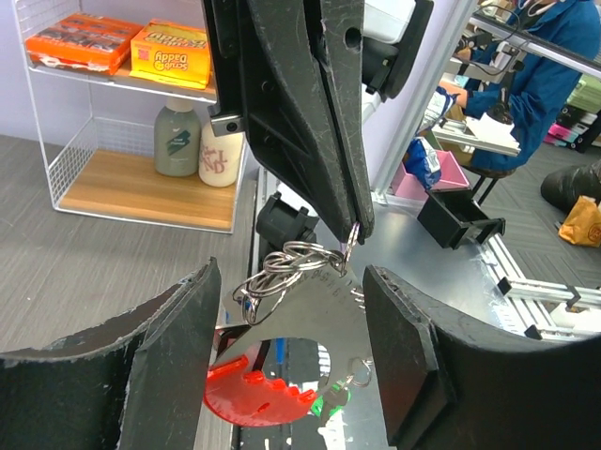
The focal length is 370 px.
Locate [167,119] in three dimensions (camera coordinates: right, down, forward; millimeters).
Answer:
(-236, -190, 648)

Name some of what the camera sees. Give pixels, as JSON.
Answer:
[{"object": "small thin metal keyring", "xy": [282, 267]}]

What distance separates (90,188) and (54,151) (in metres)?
0.154

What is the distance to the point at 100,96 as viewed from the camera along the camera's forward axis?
0.697 m

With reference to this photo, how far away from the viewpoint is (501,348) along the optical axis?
0.060 m

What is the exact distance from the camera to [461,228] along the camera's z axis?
76.9cm

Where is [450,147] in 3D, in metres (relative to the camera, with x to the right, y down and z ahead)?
(0.553, -0.295, 1.362)

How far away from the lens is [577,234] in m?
2.784

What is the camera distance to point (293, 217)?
0.525 metres

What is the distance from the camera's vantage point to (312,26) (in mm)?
144

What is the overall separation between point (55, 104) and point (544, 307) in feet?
3.444

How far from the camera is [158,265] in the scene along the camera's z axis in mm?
583

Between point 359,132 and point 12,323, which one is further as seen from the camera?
point 12,323

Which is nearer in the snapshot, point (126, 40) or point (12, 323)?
point (12, 323)

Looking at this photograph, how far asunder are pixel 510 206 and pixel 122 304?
317.3 centimetres

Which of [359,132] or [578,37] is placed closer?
[359,132]

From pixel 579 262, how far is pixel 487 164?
5.844ft

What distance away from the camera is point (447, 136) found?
132.1 centimetres
